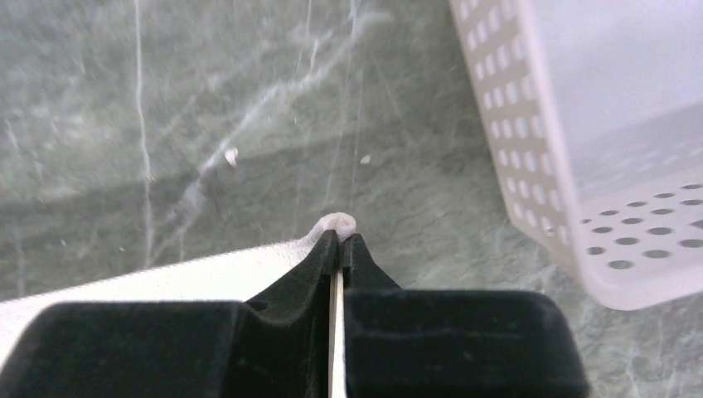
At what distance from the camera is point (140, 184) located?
0.681ft

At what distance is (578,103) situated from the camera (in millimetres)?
201

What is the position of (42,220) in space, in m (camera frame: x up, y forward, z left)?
(-0.013, 0.210, 0.186)

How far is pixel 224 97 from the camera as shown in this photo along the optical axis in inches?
7.90

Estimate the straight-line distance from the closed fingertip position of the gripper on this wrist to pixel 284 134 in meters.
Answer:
0.085

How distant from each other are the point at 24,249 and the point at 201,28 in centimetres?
16.8

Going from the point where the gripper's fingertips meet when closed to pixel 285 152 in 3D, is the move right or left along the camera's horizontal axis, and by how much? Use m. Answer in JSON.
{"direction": "left", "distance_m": 0.036}

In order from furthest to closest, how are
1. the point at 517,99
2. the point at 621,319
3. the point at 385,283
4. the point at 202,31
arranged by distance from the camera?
the point at 621,319, the point at 202,31, the point at 517,99, the point at 385,283

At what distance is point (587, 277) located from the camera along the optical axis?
129 mm

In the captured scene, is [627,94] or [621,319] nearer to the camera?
[627,94]

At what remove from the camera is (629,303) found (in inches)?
5.11

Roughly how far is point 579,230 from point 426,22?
0.133 m

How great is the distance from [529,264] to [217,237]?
18.7 centimetres

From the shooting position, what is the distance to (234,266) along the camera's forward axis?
207mm

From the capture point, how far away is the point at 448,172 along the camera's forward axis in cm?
20.7

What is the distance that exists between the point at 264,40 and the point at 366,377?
202mm

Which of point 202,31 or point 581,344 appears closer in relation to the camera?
point 202,31

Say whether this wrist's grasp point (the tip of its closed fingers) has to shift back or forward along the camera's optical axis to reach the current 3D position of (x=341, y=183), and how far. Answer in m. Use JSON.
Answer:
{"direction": "forward", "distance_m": 0.059}

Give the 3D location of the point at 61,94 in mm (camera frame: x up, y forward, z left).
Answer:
(58, 200, 167)

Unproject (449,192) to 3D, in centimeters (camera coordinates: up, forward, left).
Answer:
(0.3, 20.9, -5.3)

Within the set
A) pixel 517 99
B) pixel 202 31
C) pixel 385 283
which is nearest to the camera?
pixel 385 283

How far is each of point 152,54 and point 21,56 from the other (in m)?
0.073

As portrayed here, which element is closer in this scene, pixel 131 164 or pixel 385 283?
pixel 385 283

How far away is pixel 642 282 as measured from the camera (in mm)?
129

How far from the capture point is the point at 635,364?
22.5 cm

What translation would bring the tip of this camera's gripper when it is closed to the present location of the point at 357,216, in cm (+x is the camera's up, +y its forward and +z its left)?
(0.7, 6.1, -0.6)

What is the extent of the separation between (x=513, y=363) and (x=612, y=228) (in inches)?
7.02
